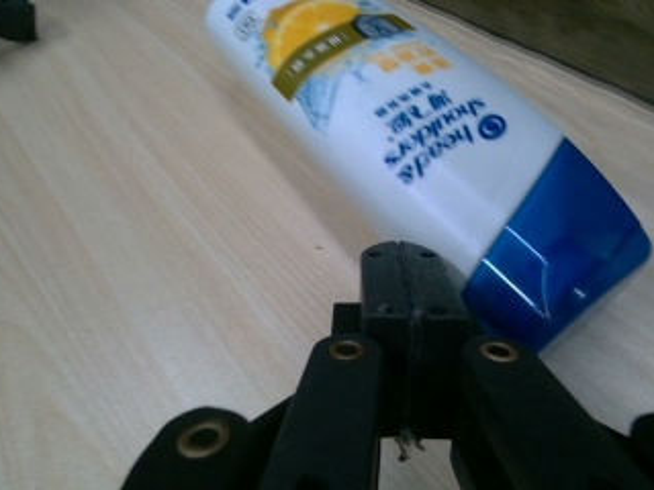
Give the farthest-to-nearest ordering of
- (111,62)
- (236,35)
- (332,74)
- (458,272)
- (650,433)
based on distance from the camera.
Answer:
1. (111,62)
2. (236,35)
3. (332,74)
4. (458,272)
5. (650,433)

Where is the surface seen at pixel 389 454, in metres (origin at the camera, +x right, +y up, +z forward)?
(0.013, -0.043, 0.090)

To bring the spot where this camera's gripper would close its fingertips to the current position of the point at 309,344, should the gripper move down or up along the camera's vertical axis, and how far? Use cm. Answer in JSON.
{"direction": "down", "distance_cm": 2.3}

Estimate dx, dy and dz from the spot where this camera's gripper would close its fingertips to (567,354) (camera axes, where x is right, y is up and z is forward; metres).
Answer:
(0.047, -0.022, 0.001)

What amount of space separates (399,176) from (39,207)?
0.510 ft

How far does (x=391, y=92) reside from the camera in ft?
0.400

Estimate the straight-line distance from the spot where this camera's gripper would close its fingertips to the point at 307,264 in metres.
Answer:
0.039

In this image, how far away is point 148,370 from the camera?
14.1 cm

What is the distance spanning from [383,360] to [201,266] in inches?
3.98

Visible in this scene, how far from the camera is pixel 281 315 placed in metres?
0.139

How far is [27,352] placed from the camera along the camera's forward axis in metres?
0.156

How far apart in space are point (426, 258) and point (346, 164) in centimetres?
4.8

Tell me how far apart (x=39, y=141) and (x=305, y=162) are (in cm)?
13.3

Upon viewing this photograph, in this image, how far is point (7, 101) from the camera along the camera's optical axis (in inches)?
9.19

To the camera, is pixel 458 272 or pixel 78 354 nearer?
pixel 458 272

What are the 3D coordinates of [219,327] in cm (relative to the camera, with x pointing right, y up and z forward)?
(-3.3, -2.6, 14.2)

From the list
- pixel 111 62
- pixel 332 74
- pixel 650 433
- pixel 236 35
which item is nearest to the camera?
pixel 650 433

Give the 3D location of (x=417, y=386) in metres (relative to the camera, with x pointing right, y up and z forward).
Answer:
(0.016, -0.024, 0.075)

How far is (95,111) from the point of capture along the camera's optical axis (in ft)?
0.694

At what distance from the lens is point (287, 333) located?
135 mm

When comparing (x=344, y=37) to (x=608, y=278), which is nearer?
(x=608, y=278)

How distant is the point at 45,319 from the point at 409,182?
5.32 inches

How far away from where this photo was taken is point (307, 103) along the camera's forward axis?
13.6 cm

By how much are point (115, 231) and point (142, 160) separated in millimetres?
34

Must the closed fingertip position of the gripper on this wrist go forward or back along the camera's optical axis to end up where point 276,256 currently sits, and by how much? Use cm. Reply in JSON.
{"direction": "forward", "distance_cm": 3.7}

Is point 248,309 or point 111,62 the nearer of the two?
point 248,309

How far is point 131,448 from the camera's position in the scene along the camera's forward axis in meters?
0.131
